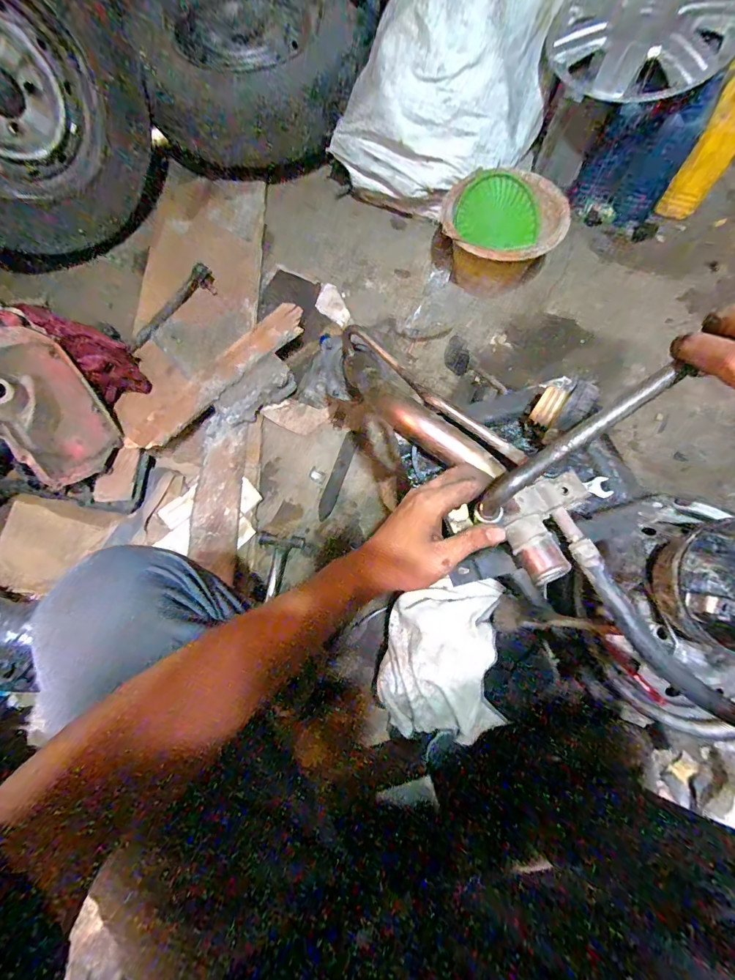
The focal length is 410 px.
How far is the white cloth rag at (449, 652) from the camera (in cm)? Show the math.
Opposite edges: (469, 582), (468, 745)
Real span: about 26.2 cm
Span in pixels = sqrt((469 - 468)^2 + (745 - 582)^2) = 163 px
Distance = focal length * real span / span in pixels = 410 * 26.2 / 163 = 65.9 cm
